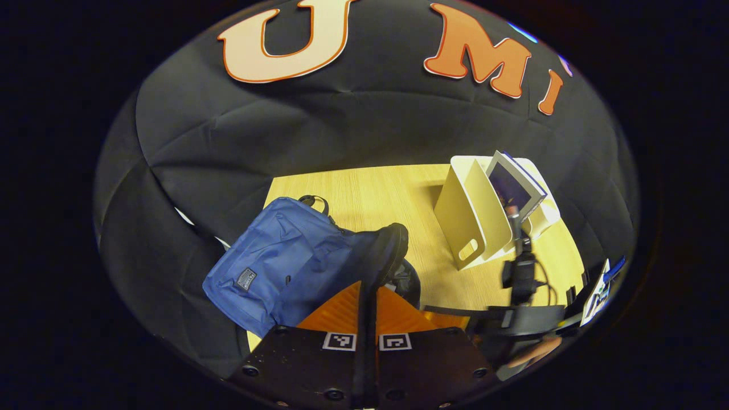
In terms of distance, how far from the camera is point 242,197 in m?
0.561

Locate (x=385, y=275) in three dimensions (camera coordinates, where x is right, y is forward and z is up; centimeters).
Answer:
(1.8, 14.6, -6.3)

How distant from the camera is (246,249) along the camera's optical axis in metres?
0.234

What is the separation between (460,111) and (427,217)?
1.252ft

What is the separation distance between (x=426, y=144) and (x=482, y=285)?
510 mm

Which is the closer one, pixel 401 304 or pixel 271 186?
pixel 401 304

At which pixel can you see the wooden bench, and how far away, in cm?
(387, 194), 56.9 cm

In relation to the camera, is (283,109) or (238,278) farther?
(283,109)

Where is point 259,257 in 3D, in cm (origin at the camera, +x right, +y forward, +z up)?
(-15.8, 23.6, -8.0)

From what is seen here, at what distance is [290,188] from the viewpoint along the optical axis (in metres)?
0.591

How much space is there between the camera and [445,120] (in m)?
0.439

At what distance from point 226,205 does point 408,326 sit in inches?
27.92

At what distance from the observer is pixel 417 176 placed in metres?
0.622

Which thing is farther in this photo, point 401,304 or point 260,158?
point 260,158

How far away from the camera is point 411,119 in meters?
0.437

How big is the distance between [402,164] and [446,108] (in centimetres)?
28.4

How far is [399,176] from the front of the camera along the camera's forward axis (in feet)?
2.039

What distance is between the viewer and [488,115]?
0.409 m
